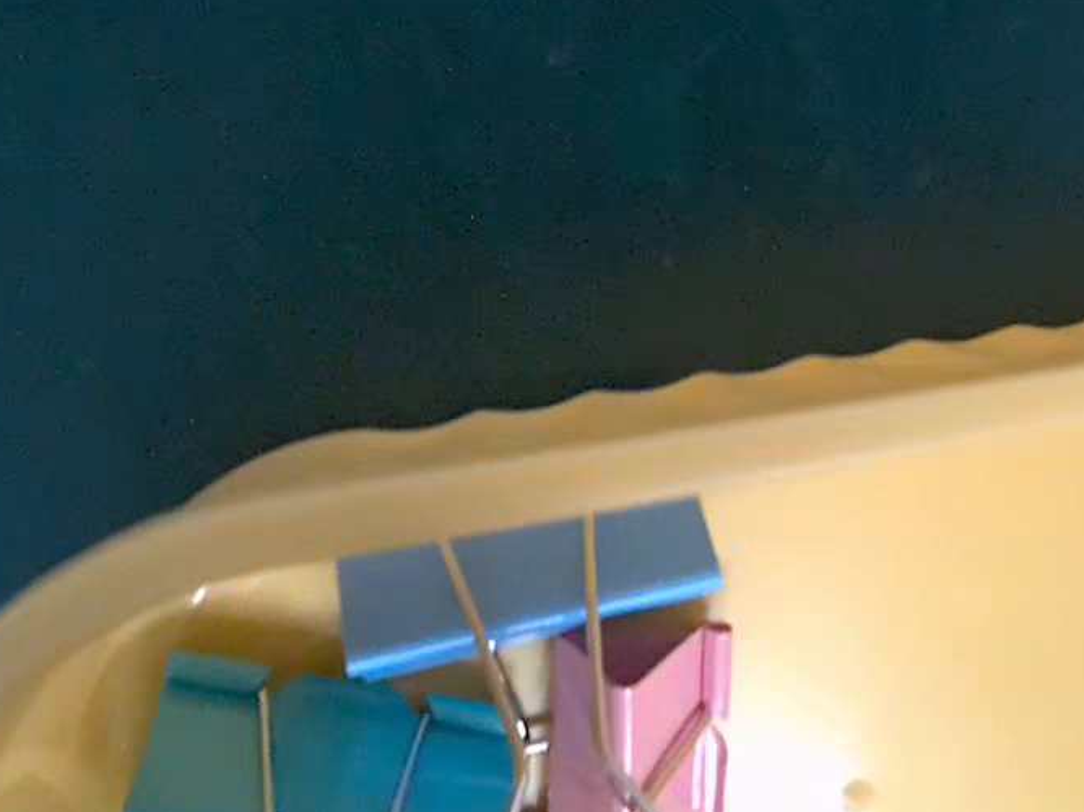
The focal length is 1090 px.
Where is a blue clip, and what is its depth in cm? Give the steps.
Location: (340, 729)
Edge pixels: (142, 755), (516, 810)
Apparent span = sqrt((516 - 142)^2 + (810 - 755)^2) = 378 px
Real span ≈ 5.0 cm
Depth = focal length * real span / apparent span = 1090 * 5.0 / 378 = 14.4 cm
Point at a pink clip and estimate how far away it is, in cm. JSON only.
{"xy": [676, 668], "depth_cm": 15.5}
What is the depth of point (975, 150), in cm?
15.7
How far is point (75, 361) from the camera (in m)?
0.144
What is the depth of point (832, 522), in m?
0.167
